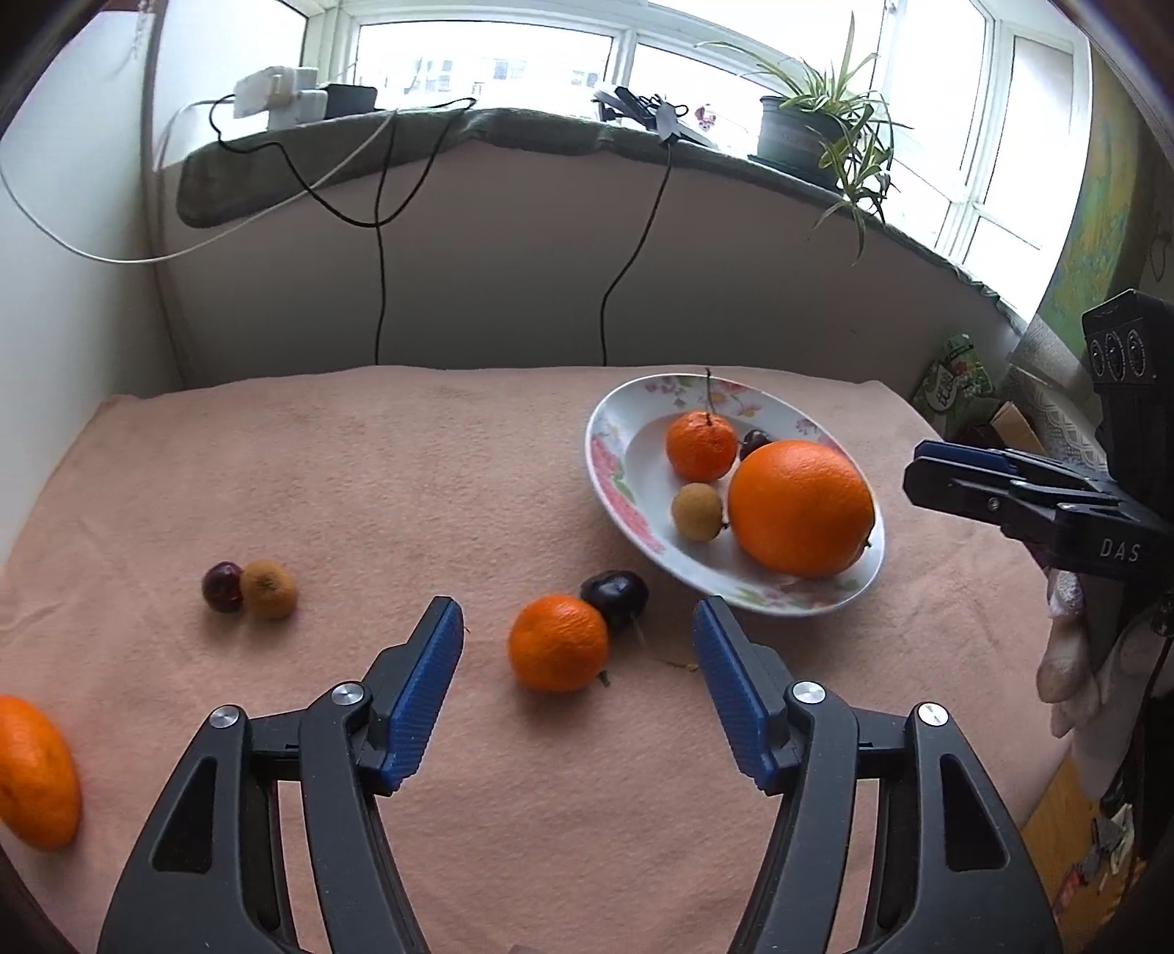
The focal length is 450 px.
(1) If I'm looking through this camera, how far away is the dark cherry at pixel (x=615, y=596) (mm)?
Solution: Around 177mm.
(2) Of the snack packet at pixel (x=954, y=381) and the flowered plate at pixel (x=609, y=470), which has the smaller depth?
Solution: The closer one is the flowered plate.
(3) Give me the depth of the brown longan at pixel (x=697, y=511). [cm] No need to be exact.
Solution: Looks like 21cm.
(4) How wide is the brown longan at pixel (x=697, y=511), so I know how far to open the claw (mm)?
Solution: 25mm, roughly.
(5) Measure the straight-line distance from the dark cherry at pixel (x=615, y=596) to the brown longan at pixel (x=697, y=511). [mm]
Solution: About 61mm.
